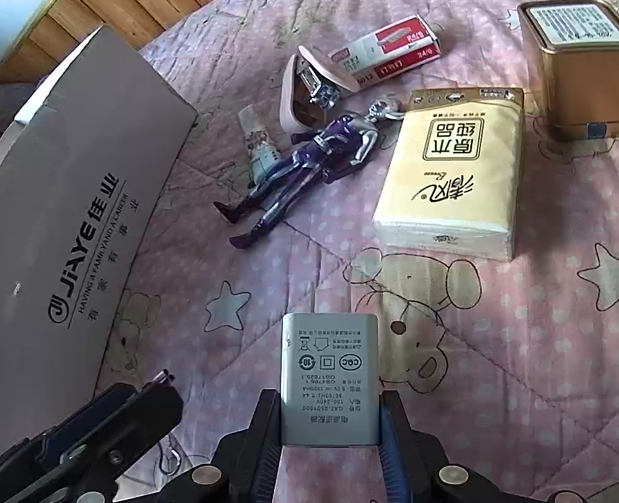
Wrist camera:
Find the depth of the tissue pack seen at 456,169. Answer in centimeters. 13.3 centimeters
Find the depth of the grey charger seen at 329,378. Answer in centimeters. 11.0 centimeters
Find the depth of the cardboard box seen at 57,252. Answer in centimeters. 20.4 centimeters
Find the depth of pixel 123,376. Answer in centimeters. 21.1 centimeters
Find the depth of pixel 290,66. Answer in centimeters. 22.8 centimeters
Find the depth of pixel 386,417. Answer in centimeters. 10.1 centimeters
